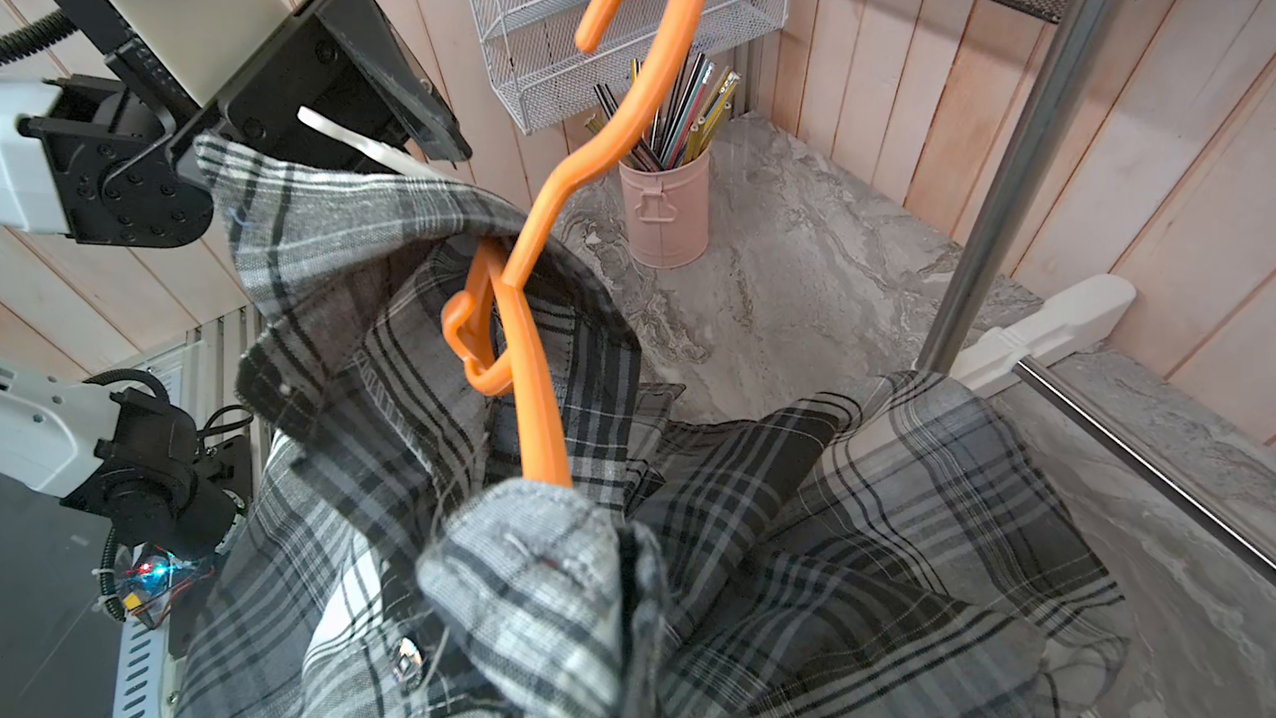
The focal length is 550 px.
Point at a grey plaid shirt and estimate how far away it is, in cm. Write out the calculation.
Pixel: (897, 561)
Edges: (254, 510), (1082, 539)
Apparent span = √((1082 - 254)² + (539 - 510)²) = 829 px
True span ≈ 39.2 cm
Depth = focal length × true span / apparent span = 550 × 39.2 / 829 = 26.0 cm
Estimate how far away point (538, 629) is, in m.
0.08
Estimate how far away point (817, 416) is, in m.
0.27
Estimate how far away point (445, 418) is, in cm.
17.2
